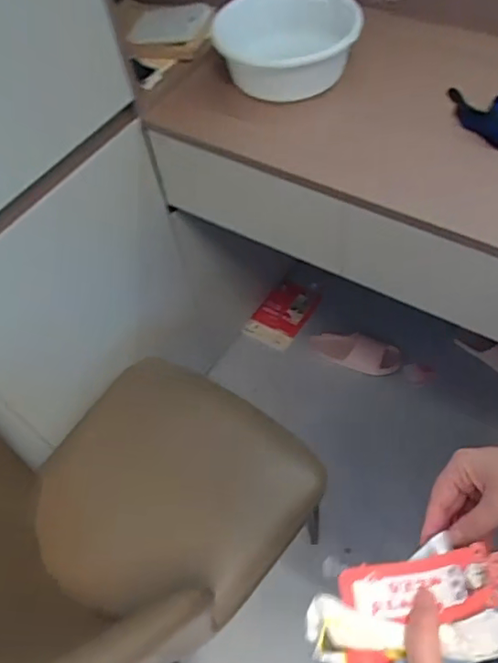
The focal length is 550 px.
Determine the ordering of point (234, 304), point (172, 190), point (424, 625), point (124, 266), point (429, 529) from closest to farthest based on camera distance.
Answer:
1. point (424, 625)
2. point (429, 529)
3. point (172, 190)
4. point (124, 266)
5. point (234, 304)

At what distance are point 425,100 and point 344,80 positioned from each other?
0.481ft

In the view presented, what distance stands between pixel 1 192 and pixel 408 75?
2.316 feet

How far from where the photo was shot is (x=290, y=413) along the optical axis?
61.58 inches

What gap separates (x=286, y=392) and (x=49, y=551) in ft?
2.74

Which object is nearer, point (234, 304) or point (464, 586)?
point (464, 586)

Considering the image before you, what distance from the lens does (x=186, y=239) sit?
1236 millimetres

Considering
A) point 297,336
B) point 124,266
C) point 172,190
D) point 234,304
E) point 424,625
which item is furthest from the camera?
point 297,336

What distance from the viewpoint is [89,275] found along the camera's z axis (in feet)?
4.30

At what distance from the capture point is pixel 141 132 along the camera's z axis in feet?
3.19

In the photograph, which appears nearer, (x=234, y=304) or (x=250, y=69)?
(x=250, y=69)

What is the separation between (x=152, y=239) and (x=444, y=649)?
1020 mm

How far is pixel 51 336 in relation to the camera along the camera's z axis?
1427 millimetres

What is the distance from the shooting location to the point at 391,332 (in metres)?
1.52

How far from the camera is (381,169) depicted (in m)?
0.96

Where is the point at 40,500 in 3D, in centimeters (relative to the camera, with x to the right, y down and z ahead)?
(-34.9, 28.5, 91.3)

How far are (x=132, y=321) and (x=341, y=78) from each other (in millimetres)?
783

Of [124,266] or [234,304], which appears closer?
[124,266]

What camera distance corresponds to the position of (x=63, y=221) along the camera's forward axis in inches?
46.33

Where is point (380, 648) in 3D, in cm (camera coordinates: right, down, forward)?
(9.2, 22.3, 36.7)

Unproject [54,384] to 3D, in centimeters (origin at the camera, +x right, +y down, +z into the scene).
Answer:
(-53.5, 14.9, 151.9)

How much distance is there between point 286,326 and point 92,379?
59.2 cm

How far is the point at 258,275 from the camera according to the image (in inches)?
55.39
